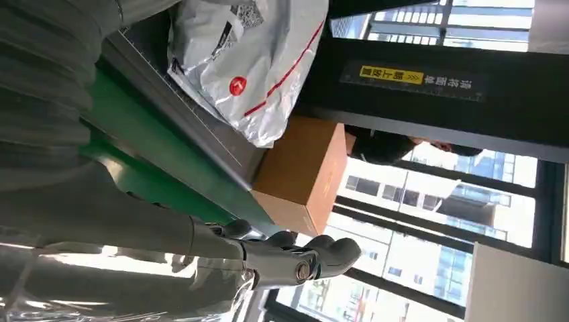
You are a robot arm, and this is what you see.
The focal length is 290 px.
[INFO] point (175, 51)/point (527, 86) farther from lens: point (527, 86)
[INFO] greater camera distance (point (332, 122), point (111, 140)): point (332, 122)
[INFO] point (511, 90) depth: 404 millimetres
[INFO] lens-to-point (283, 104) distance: 359 millimetres
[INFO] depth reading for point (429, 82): 442 millimetres
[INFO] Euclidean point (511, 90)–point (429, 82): 106 millimetres
